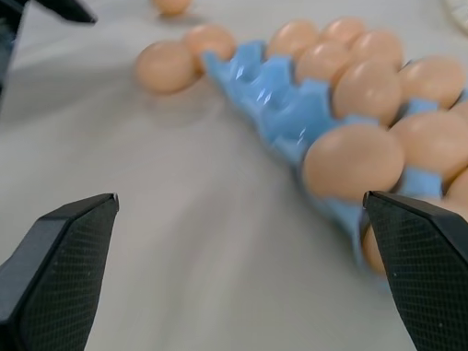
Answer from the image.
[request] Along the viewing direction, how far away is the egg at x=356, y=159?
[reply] 17.7 cm.
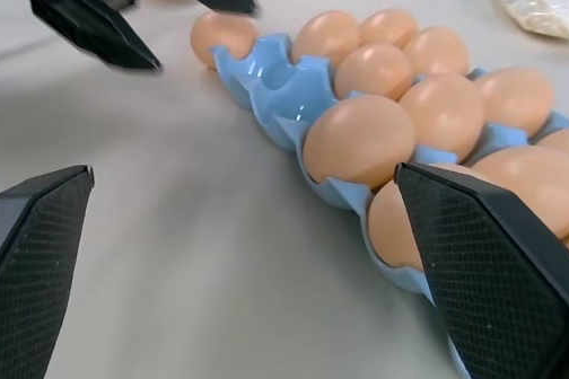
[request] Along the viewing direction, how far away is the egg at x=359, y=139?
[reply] 19.0 cm.
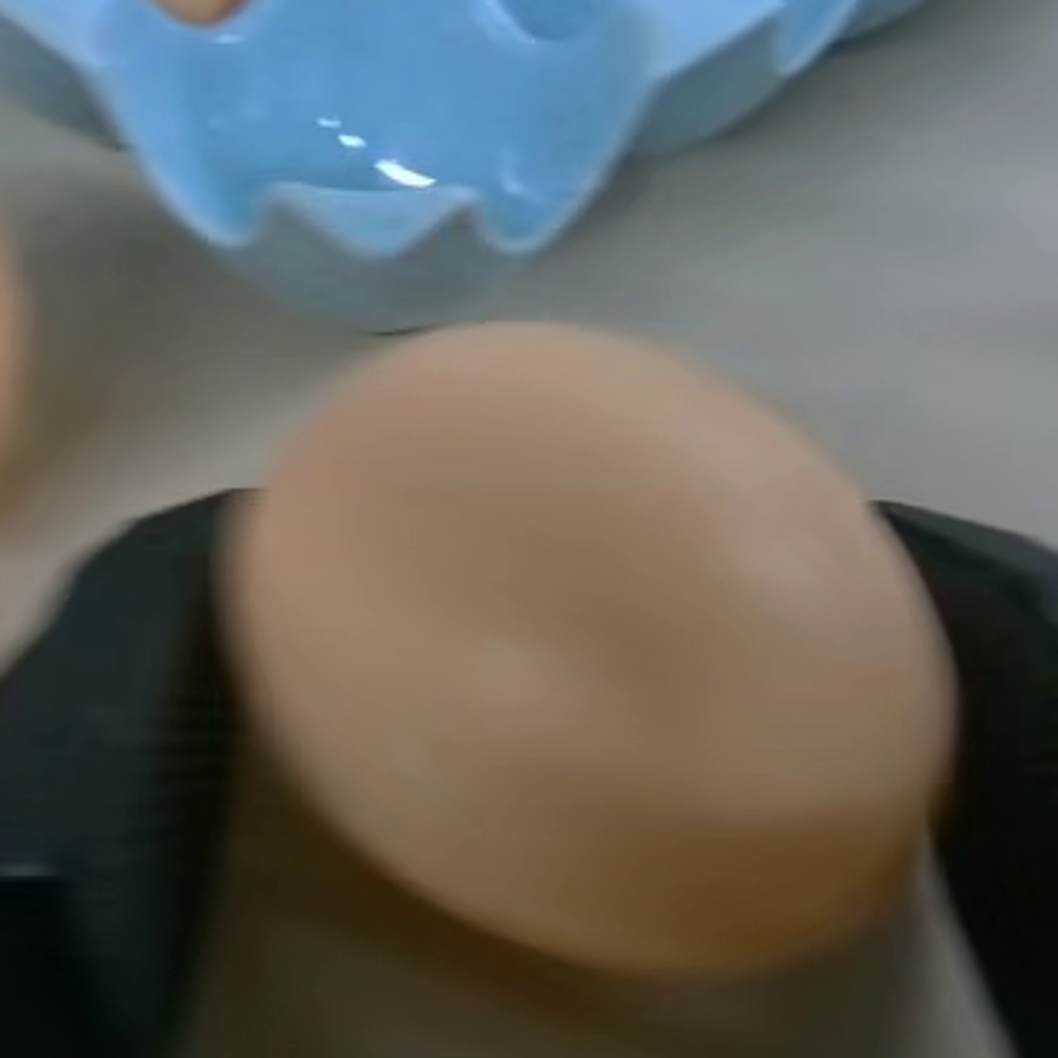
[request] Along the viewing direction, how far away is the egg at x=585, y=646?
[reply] 6.5 cm.
